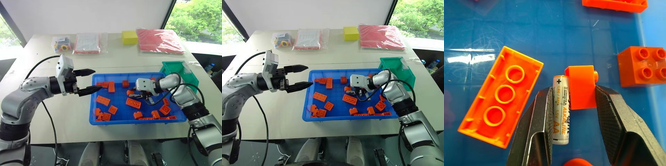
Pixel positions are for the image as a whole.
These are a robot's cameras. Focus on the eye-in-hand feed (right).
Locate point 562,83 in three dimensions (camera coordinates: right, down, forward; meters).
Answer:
(0.006, 0.000, 0.096)

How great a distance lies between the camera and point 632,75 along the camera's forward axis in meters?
0.114

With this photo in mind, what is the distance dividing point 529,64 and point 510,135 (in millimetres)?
52

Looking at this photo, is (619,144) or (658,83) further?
(658,83)

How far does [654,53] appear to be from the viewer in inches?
4.47

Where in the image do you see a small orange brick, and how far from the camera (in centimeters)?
(581, 87), 9.8 centimeters

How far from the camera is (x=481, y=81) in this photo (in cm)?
10.7

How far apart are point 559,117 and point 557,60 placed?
0.180 feet

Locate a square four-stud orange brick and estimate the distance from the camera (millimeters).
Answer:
(641, 66), 114 millimeters

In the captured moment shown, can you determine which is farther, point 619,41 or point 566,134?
point 619,41

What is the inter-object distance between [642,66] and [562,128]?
3.31 inches

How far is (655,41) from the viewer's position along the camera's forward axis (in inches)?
5.81

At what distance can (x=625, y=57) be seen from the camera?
0.123m

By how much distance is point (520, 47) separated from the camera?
0.120 metres

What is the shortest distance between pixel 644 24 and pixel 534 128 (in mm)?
164

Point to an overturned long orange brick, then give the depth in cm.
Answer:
(501, 101), 9.6 cm

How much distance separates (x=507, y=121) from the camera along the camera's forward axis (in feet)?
0.314

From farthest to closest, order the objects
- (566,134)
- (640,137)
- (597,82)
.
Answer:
(597,82)
(566,134)
(640,137)

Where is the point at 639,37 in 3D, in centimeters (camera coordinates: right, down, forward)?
(9.2, -4.9, 14.5)

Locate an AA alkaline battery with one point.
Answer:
[560,110]

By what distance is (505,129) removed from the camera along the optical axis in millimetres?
94
